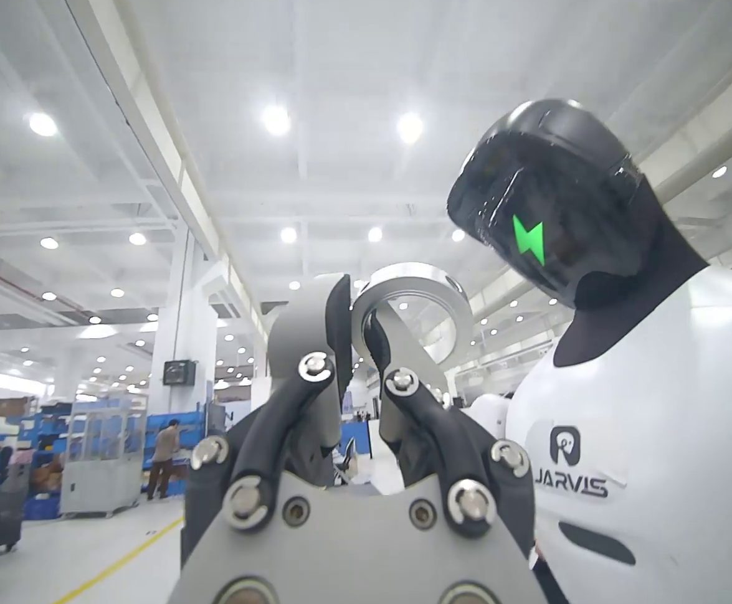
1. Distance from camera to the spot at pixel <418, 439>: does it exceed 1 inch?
Yes.
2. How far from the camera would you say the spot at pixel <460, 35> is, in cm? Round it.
339 centimeters.
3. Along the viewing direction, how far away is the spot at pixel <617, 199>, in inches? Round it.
11 inches.
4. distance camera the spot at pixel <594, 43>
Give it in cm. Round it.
352 centimeters.
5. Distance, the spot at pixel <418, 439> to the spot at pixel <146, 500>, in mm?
6996 millimeters.
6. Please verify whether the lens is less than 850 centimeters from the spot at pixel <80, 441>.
Yes.
